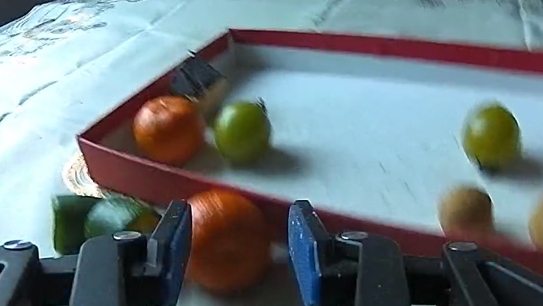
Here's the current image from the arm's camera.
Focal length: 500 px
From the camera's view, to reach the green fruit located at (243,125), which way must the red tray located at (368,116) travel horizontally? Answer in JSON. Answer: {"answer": "left"}
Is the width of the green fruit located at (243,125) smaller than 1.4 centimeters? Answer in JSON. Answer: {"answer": false}
